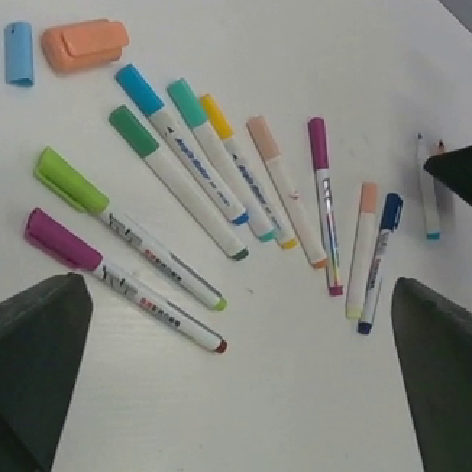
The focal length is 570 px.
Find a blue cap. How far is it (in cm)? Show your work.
Position in the image: (128, 77)
Endpoints: (121, 68), (155, 111)
Size in the image = √((155 − 121)² + (111 − 68)²) = 55 px
Actual size ≈ 3.1 cm
Distance from the camera = focal length × actual size / size in the image = 570 × 3.1 / 55 = 32.1 cm
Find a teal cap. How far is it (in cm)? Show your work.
Position in the image: (188, 106)
Endpoints: (174, 81), (199, 123)
Size in the image = √((199 − 174)² + (123 − 81)²) = 49 px
Actual size ≈ 3.0 cm
Distance from the camera = focal length × actual size / size in the image = 570 × 3.0 / 49 = 34.9 cm
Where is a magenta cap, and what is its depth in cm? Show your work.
Position in the image: (44, 232)
Endpoints: (27, 220), (94, 269)
Size in the image = √((94 − 27)² + (269 − 220)²) = 83 px
Actual size ≈ 4.1 cm
Distance from the camera = focal length × actual size / size in the image = 570 × 4.1 / 83 = 28.2 cm
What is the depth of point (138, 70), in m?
0.328
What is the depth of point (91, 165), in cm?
30.6
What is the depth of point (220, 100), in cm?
38.6
